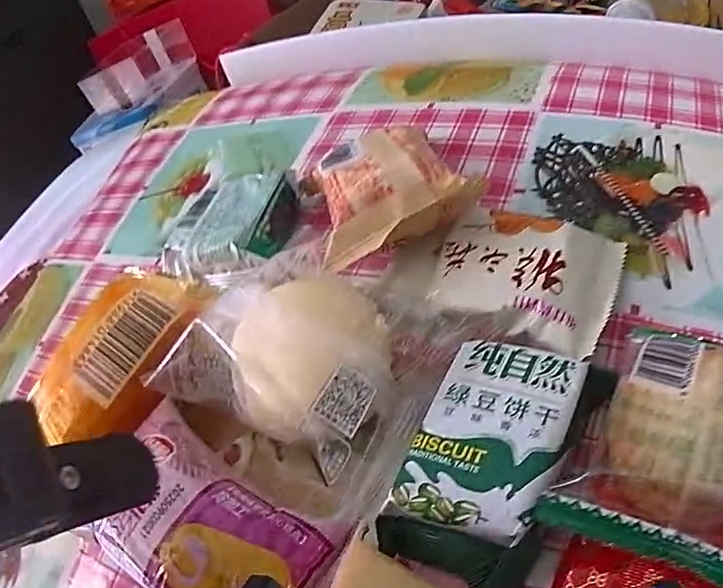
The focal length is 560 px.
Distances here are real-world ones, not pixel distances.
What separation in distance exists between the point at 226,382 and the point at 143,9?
606 mm

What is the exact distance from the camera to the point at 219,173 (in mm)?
337

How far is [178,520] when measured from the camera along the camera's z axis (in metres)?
0.14

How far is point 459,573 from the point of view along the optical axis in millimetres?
133

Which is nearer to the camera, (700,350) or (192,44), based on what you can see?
(700,350)

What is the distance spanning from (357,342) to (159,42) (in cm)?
59.1

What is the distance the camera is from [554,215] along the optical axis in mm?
232

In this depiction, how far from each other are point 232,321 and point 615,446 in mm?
118

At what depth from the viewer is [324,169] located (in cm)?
23.8

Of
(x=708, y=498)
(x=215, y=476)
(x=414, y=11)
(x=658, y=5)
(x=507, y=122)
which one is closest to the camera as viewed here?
(x=708, y=498)

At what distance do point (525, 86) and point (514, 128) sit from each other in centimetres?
4.2

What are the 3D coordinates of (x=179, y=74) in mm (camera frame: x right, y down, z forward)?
(-211, -258, 579)

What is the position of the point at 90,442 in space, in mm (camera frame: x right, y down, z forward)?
(-62, 29, 112)

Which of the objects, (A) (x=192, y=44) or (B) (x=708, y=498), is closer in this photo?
(B) (x=708, y=498)

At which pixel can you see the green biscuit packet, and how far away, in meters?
(491, 445), 0.141 meters

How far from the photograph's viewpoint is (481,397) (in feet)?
0.50

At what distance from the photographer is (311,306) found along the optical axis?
168 millimetres

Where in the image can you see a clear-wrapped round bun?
(305, 346)

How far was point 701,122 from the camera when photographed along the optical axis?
0.24 m
